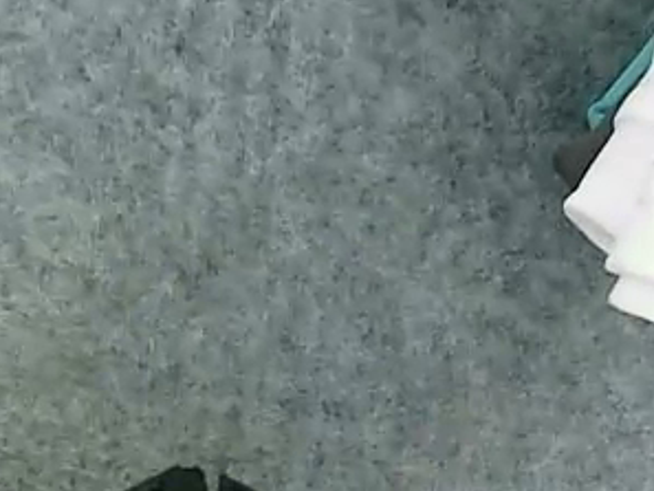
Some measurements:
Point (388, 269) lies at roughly 21.4 cm from the camera.
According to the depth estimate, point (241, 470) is 21.1 cm from the camera.
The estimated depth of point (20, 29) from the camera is 19.8 cm.
